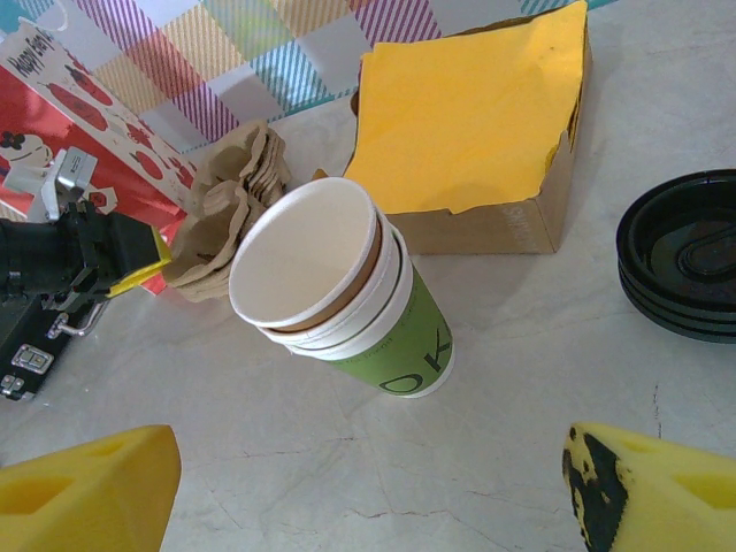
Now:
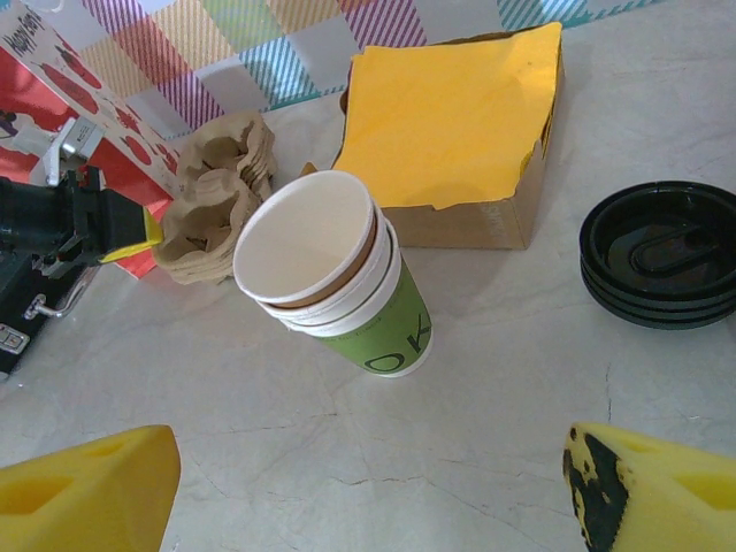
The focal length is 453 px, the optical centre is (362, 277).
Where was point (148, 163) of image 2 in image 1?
[160, 178]
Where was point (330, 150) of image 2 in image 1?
[343, 155]
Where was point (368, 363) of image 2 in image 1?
[383, 385]
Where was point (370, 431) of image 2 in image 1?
[389, 458]
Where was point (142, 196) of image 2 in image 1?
[152, 213]
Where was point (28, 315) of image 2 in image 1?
[51, 335]
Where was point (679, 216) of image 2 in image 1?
[734, 210]
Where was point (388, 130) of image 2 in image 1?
[401, 130]
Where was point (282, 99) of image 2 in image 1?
[295, 105]
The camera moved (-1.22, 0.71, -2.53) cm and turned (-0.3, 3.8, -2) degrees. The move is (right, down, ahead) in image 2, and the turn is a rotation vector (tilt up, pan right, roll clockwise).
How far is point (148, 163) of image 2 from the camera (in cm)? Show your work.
Same point in image 1: (160, 178)
Lens distortion: small
With the camera's turn undone = (160, 178) rotated by (0.3, -3.8, 2) degrees = (126, 164)
Disparity in x = 126 - 148 = -22 px
Pixels from centre = 126 - 362 = -236 px
Depth = (focal length * move right - pixels from centre * move ahead) / disparity = (453 * (-1.22) - (-236) * (-2.53)) / (-22) = (-552.66 - 597.08) / (-22) = -1149.74 / (-22) = 52.3 cm
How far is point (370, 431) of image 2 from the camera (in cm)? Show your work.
Same point in image 1: (389, 458)
Lens distortion: small
With the camera's turn undone = (389, 458) rotated by (0.3, -3.8, 2) degrees = (353, 455)
Disparity in y = 455 - 431 = 24 px
Pixels from centre = 455 - 277 = 178 px
Depth = (focal length * move down - pixels from centre * move ahead) / disparity = (453 * 0.71 - 178 * (-2.53)) / 24 = (321.63 - (-450.34)) / 24 = 771.97 / 24 = 32.2 cm
